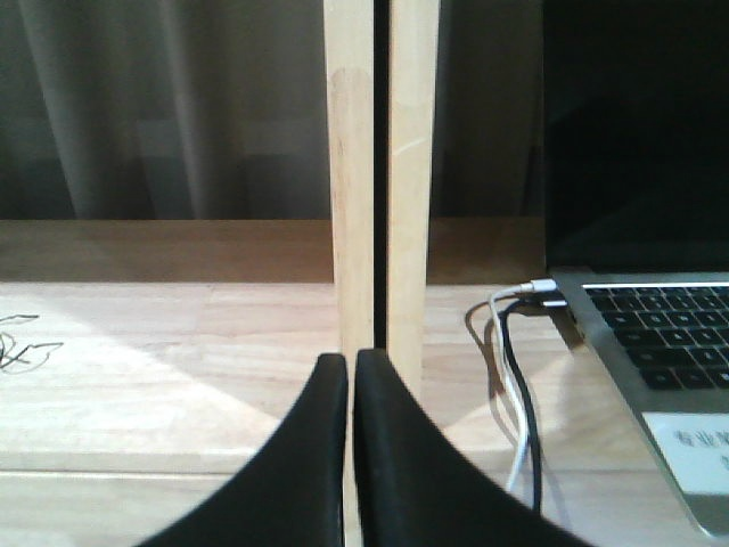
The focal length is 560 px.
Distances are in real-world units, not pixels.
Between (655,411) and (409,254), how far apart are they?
17.5 cm

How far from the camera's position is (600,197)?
1.458 feet

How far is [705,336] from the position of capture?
369mm

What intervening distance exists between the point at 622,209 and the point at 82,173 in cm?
54.6

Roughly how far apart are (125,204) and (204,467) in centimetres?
43.1

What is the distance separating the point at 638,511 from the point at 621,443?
1.77 inches

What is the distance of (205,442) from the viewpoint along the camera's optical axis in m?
0.313

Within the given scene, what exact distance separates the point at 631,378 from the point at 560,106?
8.44 inches

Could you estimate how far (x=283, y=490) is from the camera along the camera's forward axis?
2.73 inches

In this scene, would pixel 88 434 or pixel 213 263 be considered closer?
pixel 88 434

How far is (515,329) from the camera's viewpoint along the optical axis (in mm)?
402

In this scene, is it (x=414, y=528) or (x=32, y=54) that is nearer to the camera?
(x=414, y=528)

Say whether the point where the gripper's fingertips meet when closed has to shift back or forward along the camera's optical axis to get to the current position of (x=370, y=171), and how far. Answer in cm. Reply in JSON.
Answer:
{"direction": "forward", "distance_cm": 11.4}

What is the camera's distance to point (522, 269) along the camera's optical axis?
0.477 m

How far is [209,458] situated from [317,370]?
0.234m

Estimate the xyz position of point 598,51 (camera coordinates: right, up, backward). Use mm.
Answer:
(187, 152, -431)

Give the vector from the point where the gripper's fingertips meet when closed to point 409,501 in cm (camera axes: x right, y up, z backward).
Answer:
(0.6, 0.1, 5.4)

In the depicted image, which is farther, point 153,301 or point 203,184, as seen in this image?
point 203,184

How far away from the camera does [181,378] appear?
35.9 cm

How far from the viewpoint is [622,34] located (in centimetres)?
42.7

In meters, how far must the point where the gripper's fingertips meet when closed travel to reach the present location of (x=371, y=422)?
0.031

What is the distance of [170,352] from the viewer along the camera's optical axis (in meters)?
0.383

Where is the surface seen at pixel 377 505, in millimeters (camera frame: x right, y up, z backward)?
(3, -34, -76)

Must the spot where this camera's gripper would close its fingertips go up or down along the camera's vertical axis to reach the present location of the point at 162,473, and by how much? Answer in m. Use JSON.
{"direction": "down", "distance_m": 0.094}

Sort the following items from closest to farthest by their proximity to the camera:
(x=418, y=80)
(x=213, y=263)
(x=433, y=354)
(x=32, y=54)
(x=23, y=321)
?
(x=418, y=80) → (x=433, y=354) → (x=23, y=321) → (x=213, y=263) → (x=32, y=54)

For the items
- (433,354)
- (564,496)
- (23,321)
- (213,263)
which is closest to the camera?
(564,496)

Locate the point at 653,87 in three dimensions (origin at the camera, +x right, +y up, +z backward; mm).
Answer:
(230, 126, -434)
